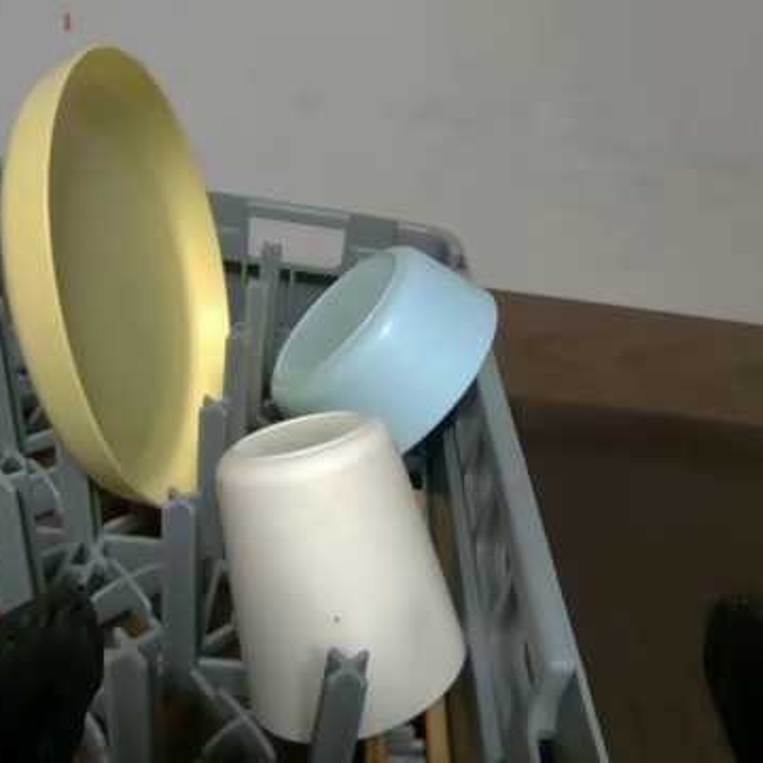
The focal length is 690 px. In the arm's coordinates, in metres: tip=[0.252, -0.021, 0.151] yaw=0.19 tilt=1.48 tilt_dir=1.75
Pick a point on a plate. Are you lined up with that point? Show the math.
Plate: at (117, 289)
Spot straight below the gripper: below the image
Gap right in the image: about -0.115 m
Gap up in the image: about 0.218 m
Image right, in the arm's axes = (cos(yaw), sin(yaw)) = (cos(0.19), sin(0.19)) = (0.982, 0.189)
Image up, in the arm's axes = (-sin(yaw), cos(yaw)) = (-0.189, 0.982)
Move = gap right * image right + gap up * image up = -0.115 * (0.982, 0.189) + 0.218 * (-0.189, 0.982) = (-0.154, 0.192) m
Goal = tip + move = (0.252, -0.021) + (-0.154, 0.192) = (0.098, 0.171) m
Distance to move = sqrt((-0.154)^2 + 0.192^2) = 0.246 m
Lined up (within 0.02 m)? 0.246 >= 0.02, so no
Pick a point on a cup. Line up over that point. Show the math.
Cup: at (333, 562)
Spot straight below the gripper: below the image
Gap right in the image: about -0.005 m
Gap up in the image: about 0.077 m
Image right, in the arm's axes = (cos(yaw), sin(yaw)) = (cos(0.19), sin(0.19)) = (0.982, 0.189)
Image up, in the arm's axes = (-sin(yaw), cos(yaw)) = (-0.189, 0.982)
Move = gap right * image right + gap up * image up = -0.005 * (0.982, 0.189) + 0.077 * (-0.189, 0.982) = (-0.019, 0.075) m
Goal = tip + move = (0.252, -0.021) + (-0.019, 0.075) = (0.233, 0.054) m
Distance to move = sqrt((-0.019)^2 + 0.075^2) = 0.077 m
Lined up already (within 0.02 m)? 0.077 >= 0.02, so no
